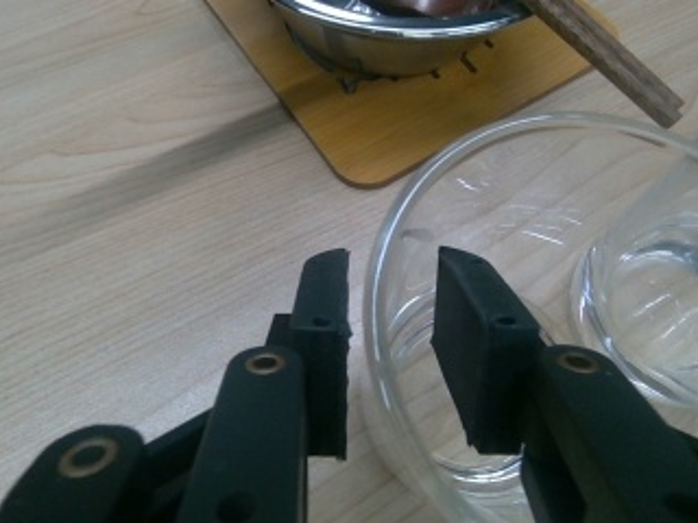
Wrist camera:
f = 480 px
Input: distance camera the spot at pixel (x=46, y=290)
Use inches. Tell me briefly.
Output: 6.0 in or so.
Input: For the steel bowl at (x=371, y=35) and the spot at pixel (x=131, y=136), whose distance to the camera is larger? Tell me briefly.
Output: The spot at pixel (x=131, y=136), by depth.
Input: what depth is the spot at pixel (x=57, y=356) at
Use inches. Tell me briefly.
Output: I'd say 5.7 in.
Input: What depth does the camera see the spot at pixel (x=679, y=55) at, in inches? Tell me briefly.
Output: 8.1 in.
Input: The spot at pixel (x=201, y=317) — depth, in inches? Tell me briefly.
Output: It's about 6.0 in away.
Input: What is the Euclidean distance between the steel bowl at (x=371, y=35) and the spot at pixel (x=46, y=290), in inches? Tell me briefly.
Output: Somewhere around 5.1 in.
